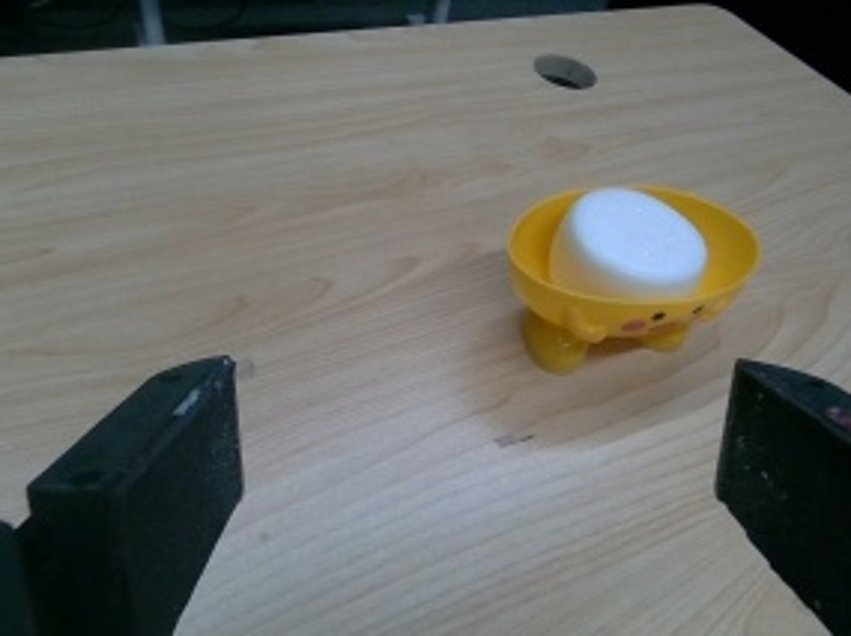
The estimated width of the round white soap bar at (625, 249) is 6.4 centimeters.
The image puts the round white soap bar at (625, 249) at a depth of 27.2 centimeters.
